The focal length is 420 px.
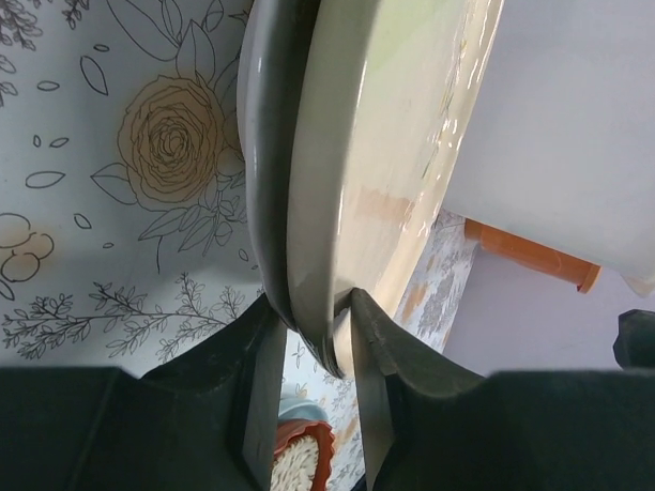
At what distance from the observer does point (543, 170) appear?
0.273 m

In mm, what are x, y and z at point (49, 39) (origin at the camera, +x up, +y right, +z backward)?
(45, -61, -89)

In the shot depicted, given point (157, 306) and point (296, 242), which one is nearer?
point (296, 242)

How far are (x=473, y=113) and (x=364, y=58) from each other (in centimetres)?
24.9

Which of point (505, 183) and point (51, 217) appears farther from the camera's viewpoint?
point (505, 183)

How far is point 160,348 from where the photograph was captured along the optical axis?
14.8cm

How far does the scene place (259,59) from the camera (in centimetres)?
7.0

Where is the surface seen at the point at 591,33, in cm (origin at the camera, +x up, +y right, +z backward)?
(12.7, 15.8, -25.1)

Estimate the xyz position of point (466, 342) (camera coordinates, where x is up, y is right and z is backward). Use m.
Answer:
(-0.190, 0.272, -0.824)

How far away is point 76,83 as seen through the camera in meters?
0.097

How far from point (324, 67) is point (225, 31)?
7.6 cm

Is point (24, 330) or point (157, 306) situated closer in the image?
point (24, 330)

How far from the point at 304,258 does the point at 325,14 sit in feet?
0.148

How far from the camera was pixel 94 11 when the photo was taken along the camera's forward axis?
95 millimetres

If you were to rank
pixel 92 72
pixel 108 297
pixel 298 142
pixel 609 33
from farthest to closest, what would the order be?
pixel 609 33 > pixel 108 297 > pixel 92 72 > pixel 298 142

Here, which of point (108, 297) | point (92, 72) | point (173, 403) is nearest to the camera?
point (173, 403)

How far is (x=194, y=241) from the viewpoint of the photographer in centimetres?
14.6

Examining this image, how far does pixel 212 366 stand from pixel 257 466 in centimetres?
2.4

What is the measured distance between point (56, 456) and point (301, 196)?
0.058 metres

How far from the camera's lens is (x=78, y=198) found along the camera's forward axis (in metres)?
0.106

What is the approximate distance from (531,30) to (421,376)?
0.913 ft

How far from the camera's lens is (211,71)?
0.426 ft

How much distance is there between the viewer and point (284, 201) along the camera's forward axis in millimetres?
85
